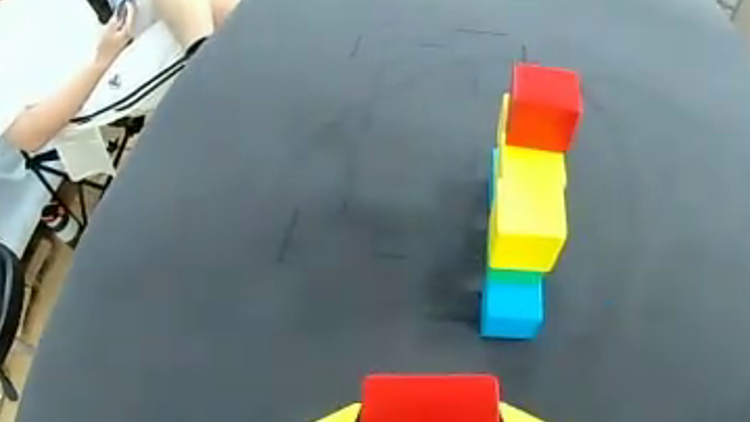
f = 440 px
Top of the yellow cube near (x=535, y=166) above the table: 8.9 cm
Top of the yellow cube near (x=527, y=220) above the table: 8.9 cm
